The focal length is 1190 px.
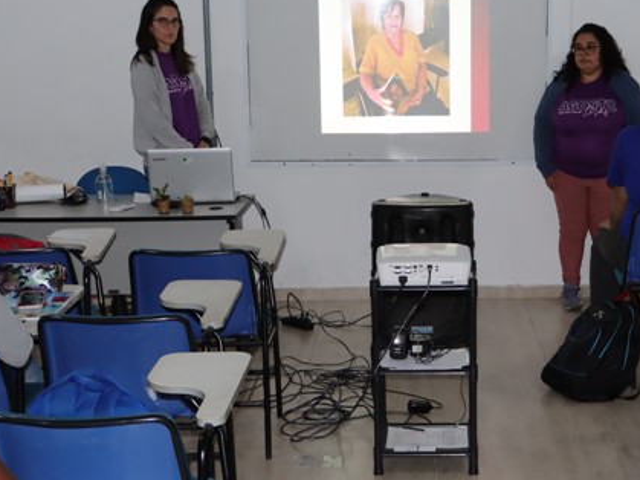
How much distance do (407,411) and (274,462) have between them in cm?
70

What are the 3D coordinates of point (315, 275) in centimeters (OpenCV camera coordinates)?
(-2, 21, 705)

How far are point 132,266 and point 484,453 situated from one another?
149cm

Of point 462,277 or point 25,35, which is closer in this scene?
point 462,277

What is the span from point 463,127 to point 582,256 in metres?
1.01

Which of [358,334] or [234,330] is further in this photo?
[358,334]

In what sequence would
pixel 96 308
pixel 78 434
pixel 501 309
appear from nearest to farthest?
pixel 78 434 → pixel 96 308 → pixel 501 309

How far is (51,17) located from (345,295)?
7.47 ft

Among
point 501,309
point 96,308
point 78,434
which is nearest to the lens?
point 78,434

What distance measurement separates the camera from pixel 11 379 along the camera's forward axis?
12.0 feet

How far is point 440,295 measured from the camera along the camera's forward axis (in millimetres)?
4431

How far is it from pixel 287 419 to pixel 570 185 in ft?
7.71

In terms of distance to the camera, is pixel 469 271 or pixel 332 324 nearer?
pixel 469 271

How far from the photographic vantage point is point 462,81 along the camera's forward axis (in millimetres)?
6822

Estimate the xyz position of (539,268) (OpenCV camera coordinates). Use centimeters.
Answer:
(130, 17, 694)

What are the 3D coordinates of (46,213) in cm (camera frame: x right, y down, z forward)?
(-122, -12, 555)

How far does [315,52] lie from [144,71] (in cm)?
106

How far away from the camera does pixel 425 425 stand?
14.6 feet

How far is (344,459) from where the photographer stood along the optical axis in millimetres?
4513

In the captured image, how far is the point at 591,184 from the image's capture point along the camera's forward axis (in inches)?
251

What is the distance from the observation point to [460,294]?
4.33 meters

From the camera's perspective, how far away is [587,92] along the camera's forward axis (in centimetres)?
626

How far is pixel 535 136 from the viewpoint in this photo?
6.57 m
